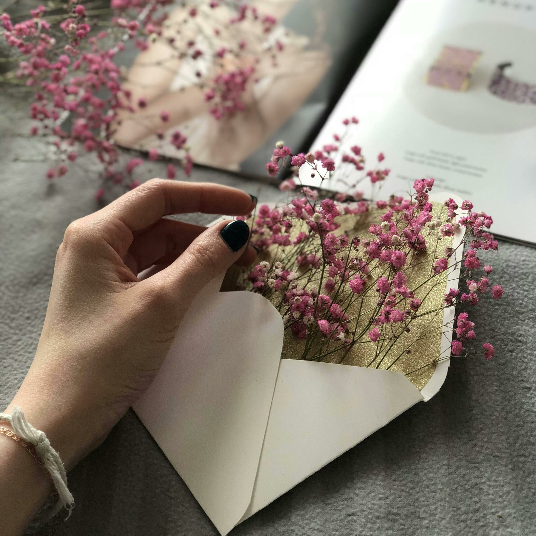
> From where this photo was taken, how far away is the white envelope (m)?
Approximately 0.343 meters.
> Next: the bouquet of dried flowers at column 369, row 268 or the spot at pixel column 41, row 411, which is closer to the camera?
the spot at pixel column 41, row 411
> Estimate the real-world distance between the bouquet of dried flowers at column 369, row 268 and the white envelope at column 262, row 403. In m, please.
It comes to 0.090 meters.
> Depth of the spot at pixel column 441, row 328 from the viewer (m)?
It's about 0.361 meters away.
> Estimate how far from the lens the spot at pixel column 206, row 191 is. In m, please.
Estimated at 0.374 meters.
> Give me the depth of the spot at pixel column 195, row 199. In m, please.
Maybe 0.375 meters.
